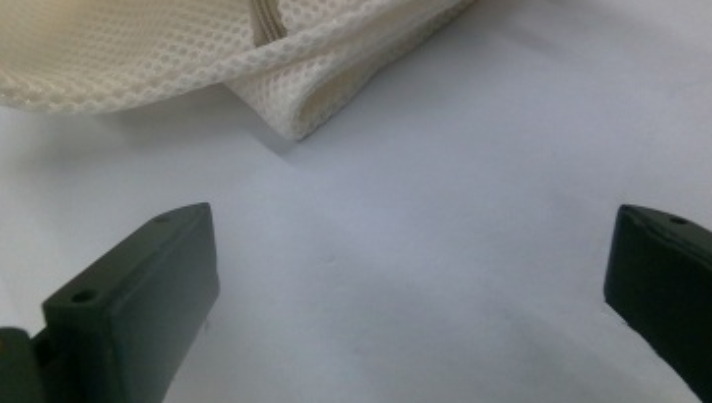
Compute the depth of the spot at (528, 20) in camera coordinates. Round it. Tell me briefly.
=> I'd estimate 20 centimeters.
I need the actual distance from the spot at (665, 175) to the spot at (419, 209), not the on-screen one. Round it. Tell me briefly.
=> About 9 centimeters, straight-line.
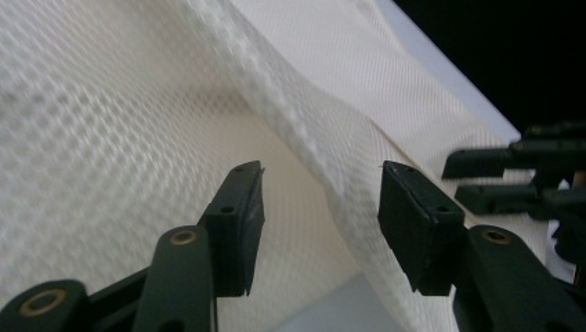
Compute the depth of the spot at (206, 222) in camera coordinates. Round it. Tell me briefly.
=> I'd estimate 7 centimeters.
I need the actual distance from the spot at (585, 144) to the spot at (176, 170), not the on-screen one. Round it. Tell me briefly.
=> About 23 centimeters, straight-line.
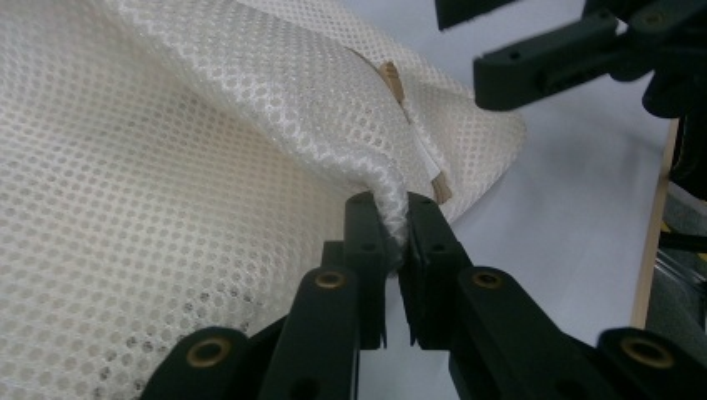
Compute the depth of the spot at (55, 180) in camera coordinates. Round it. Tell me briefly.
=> I'd estimate 12 centimeters.
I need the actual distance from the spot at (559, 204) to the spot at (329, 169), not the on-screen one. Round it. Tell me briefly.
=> About 17 centimeters, straight-line.
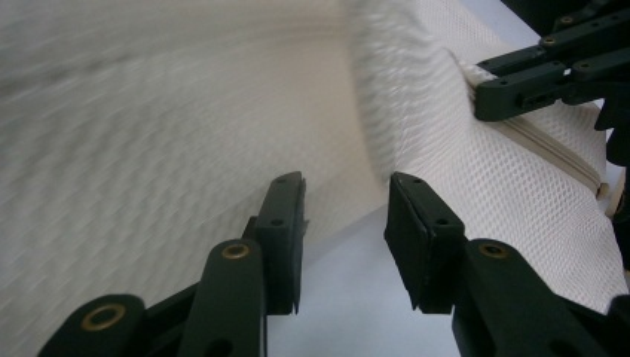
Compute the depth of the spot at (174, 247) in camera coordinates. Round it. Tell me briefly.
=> I'd estimate 11 centimeters.
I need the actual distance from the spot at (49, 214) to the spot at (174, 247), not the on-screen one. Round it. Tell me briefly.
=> About 4 centimeters, straight-line.
